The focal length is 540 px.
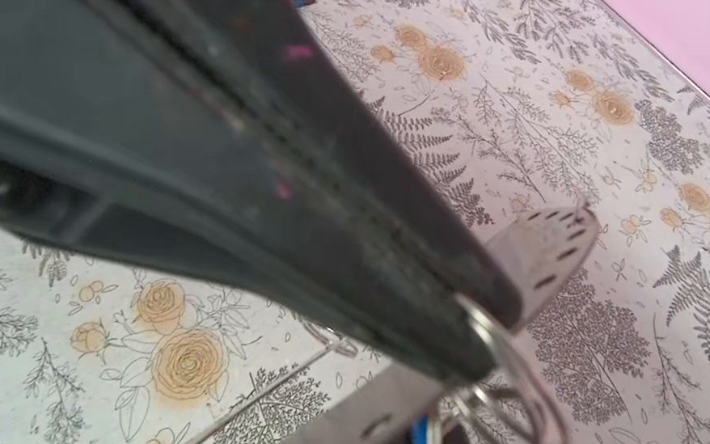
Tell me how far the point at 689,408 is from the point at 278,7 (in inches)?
15.75

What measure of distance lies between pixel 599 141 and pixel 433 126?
0.506 feet

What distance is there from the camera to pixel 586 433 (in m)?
0.338

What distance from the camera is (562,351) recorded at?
1.190ft

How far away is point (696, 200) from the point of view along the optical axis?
1.443ft

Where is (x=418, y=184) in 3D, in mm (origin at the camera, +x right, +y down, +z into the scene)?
(7, -4, 55)

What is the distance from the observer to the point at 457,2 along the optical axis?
540 millimetres

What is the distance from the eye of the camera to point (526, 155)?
0.445m

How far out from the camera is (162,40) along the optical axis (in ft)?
0.165

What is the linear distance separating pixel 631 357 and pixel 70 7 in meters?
0.397

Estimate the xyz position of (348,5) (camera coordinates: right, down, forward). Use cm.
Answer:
(-0.5, -20.0, 51.8)

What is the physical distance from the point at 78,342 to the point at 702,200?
473 millimetres

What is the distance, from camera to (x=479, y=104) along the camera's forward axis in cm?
46.9

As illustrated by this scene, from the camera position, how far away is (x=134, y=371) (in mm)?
337

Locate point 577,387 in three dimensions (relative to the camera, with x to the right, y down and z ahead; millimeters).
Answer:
(146, 99, 351)

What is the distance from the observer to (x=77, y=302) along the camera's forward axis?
1.156 feet
